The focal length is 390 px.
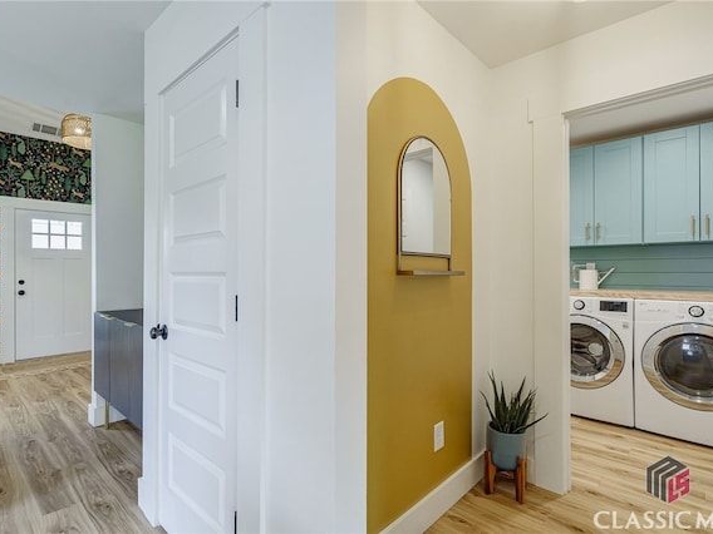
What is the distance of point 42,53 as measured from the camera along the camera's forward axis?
2.18 metres

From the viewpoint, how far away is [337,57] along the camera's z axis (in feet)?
3.58

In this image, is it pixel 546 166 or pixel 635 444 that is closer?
pixel 546 166

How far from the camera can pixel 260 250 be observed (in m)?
1.27

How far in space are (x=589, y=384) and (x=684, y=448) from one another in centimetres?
63

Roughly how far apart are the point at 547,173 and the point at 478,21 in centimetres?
83

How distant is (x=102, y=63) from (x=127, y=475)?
2456mm

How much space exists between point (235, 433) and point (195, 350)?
40cm

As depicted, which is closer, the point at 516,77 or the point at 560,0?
the point at 560,0

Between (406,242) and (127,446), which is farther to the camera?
(127,446)

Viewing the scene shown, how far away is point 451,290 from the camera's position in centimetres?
194

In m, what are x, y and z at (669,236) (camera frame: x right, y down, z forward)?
(2.40, -0.24, 3.03)

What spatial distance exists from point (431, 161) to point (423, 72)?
0.40 m

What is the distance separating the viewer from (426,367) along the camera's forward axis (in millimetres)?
1761

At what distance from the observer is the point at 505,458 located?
1.98 m

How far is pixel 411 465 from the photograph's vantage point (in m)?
1.67

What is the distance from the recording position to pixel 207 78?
156 centimetres

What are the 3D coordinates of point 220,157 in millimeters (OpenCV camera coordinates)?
(-523, -422, 1475)

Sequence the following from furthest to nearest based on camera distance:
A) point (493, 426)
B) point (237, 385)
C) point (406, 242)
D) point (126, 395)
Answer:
point (126, 395), point (493, 426), point (406, 242), point (237, 385)

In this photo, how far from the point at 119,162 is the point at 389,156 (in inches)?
106

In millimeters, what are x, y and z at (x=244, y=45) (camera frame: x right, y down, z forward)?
(-392, -772, 1341)

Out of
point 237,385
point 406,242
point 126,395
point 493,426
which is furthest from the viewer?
point 126,395

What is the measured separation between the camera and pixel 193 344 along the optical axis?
161 centimetres
